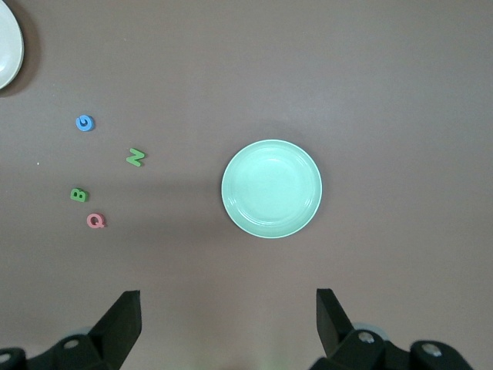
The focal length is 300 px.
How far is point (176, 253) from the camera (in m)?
0.640
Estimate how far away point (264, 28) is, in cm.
56.5
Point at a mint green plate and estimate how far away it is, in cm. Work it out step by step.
Location: (271, 190)
Edges: (222, 188), (321, 188)
Size in the image = 321 - 222 = 99 px
Actual size ≈ 19.7 cm
Depth = focal length * actual size / size in the image = 300 * 19.7 / 99 = 59.7 cm
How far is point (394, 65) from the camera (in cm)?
56.9
